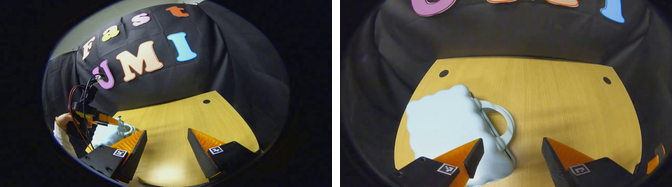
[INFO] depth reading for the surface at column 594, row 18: 22.7 centimetres.
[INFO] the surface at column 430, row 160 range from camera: 6.4 centimetres.
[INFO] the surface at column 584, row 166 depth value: 5.4 centimetres.
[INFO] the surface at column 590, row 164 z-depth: 5.4 centimetres.
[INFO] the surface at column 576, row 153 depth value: 8.2 centimetres.
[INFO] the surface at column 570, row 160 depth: 7.2 centimetres.
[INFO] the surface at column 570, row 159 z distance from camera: 7.5 centimetres.
